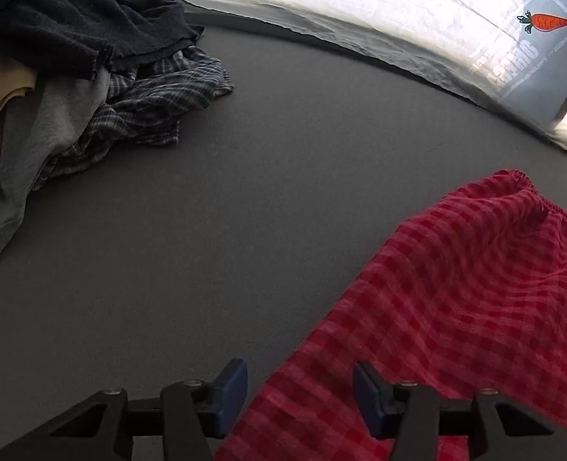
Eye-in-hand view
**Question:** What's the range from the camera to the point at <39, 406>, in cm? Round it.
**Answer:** ~15 cm

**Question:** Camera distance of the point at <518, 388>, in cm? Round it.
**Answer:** ~17 cm

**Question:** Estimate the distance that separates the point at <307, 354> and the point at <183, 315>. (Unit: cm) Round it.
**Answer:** ~8 cm

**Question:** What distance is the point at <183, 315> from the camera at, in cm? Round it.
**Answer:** ~20 cm

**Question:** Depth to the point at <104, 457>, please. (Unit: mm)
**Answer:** ~57 mm

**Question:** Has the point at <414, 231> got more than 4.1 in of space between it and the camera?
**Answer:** yes

